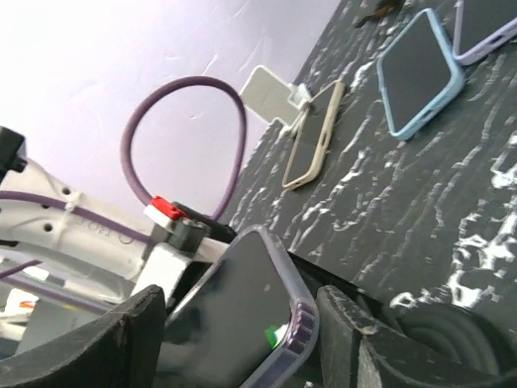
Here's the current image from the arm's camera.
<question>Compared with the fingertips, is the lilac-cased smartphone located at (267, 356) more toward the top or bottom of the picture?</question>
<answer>The lilac-cased smartphone located at (267, 356) is nearer the bottom of the picture than the fingertips.</answer>
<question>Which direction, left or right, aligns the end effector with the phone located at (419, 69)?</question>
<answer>right</answer>
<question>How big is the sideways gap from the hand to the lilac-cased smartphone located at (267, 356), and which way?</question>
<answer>I'd say 0.010 metres right.</answer>
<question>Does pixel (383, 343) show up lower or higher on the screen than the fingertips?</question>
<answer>In the image, pixel (383, 343) appears lower than the fingertips.</answer>
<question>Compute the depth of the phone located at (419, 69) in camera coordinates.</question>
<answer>I'd say 0.404 metres.</answer>
